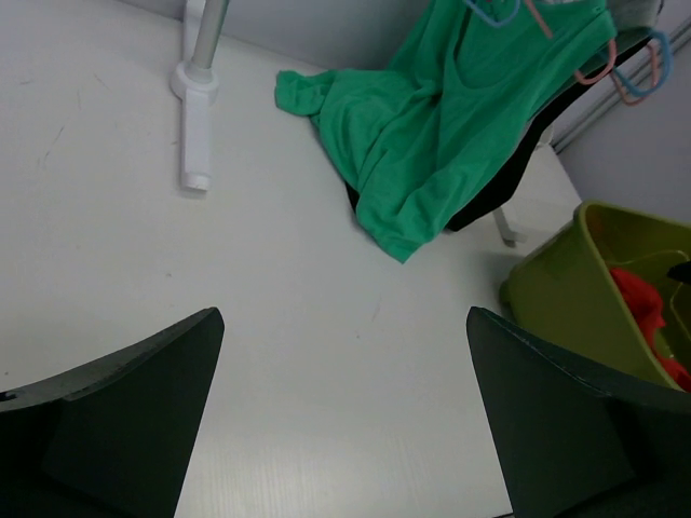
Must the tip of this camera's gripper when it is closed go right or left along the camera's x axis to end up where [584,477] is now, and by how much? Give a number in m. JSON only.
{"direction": "right", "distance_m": 0.045}

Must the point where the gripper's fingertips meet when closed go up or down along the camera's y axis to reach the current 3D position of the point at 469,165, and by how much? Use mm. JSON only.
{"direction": "up", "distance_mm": 135}

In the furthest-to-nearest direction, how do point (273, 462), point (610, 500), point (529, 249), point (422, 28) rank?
point (529, 249), point (422, 28), point (273, 462), point (610, 500)

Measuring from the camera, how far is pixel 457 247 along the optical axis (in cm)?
64.8

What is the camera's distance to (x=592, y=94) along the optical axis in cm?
95.7

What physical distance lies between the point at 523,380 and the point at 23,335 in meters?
0.391

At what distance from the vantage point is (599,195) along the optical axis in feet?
3.198

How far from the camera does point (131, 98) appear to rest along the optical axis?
51.4 centimetres

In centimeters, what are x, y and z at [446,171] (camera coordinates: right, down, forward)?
(12.0, -11.6, 51.8)

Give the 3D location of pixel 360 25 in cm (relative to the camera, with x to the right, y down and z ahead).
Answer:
(2.0, -41.1, 72.0)

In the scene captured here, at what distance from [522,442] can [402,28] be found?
78.4 cm

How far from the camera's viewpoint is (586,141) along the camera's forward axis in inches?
40.08

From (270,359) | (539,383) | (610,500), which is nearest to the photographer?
(610,500)

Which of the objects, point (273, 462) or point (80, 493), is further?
point (273, 462)

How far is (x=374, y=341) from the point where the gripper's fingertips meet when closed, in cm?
35.0

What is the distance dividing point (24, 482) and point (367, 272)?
0.485 metres

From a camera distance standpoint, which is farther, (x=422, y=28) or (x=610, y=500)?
(x=422, y=28)

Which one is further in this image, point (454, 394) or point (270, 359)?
point (454, 394)

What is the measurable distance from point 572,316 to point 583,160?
0.672 meters

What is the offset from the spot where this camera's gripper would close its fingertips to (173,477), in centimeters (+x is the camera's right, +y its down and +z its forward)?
(-4.4, 3.8, -4.0)

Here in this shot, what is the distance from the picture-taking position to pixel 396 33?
2.442 feet

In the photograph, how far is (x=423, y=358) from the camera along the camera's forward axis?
1.675 feet

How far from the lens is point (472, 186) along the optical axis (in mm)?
512

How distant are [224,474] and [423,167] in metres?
0.432

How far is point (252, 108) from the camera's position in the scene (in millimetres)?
604

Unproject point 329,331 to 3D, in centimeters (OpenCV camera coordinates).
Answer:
(-2.0, 7.4, 47.1)

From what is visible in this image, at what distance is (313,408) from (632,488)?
378 millimetres
